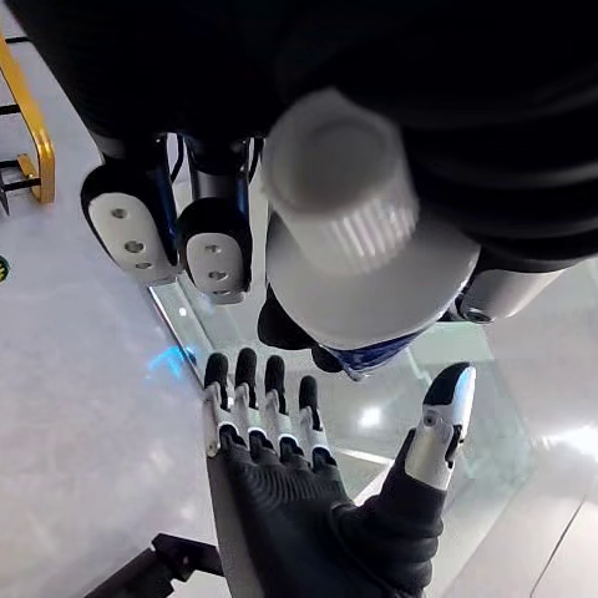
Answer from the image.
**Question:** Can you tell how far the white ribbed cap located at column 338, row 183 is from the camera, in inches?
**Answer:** Maybe 2.4 inches.

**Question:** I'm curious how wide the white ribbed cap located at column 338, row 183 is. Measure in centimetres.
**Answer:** Roughly 2.3 centimetres.

